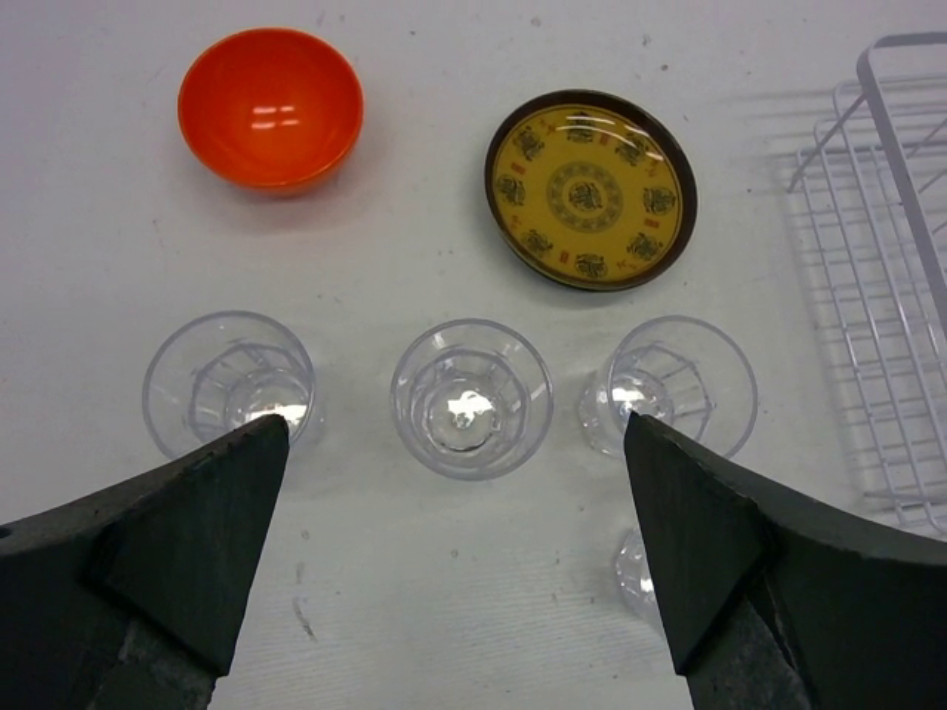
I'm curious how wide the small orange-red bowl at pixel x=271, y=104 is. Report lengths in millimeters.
Probably around 111 millimeters.
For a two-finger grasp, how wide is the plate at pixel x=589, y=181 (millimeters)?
My estimate is 151 millimeters.
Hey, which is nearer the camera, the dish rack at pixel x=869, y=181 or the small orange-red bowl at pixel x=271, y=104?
The small orange-red bowl, I think.
